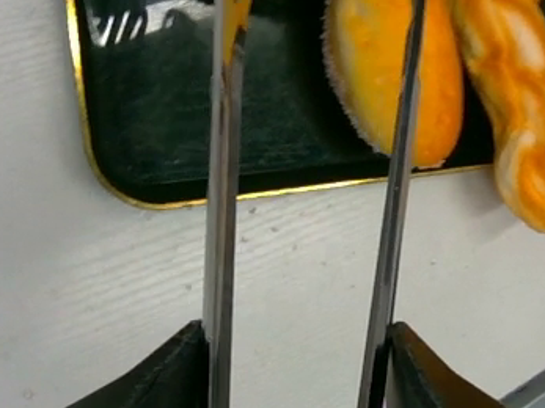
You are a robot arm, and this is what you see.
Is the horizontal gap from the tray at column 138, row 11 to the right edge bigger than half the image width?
yes
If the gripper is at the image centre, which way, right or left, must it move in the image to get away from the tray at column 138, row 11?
right
